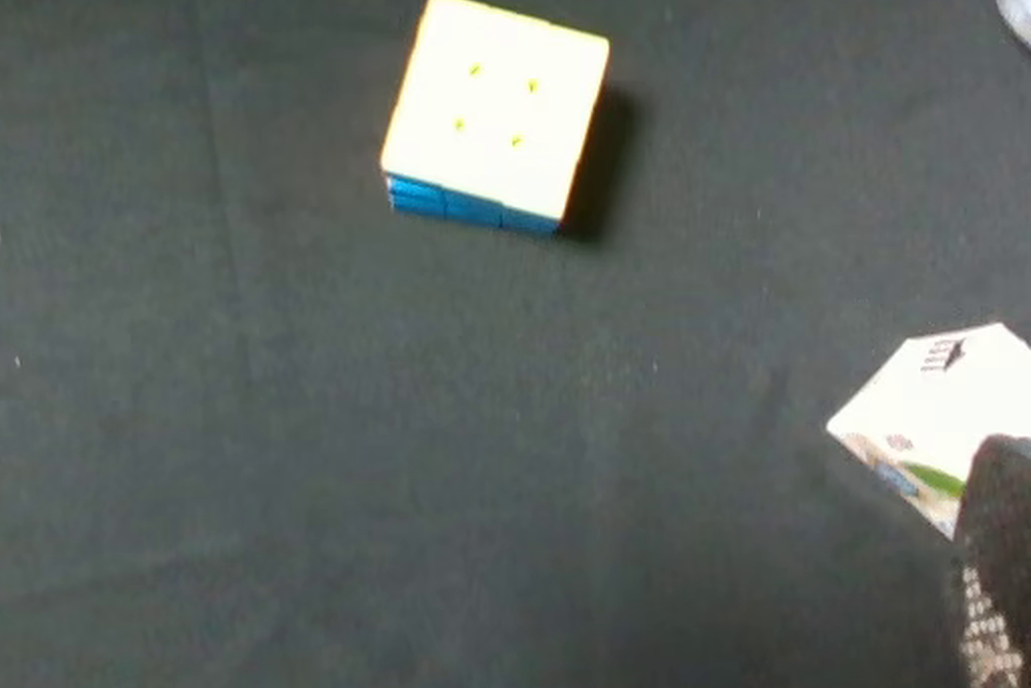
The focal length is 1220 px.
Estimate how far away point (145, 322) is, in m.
0.41
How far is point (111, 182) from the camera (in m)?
0.41
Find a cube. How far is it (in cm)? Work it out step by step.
Position in the image: (501, 87)
Edge pixels: (400, 95), (581, 147)
Size in the image = √((581 − 400)² + (147 − 95)²) = 188 px
Actual size ≈ 5.6 cm
Distance = focal length × actual size ÷ size in the image = 1220 × 5.6 ÷ 188 = 36.3 cm
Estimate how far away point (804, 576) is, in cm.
39.6
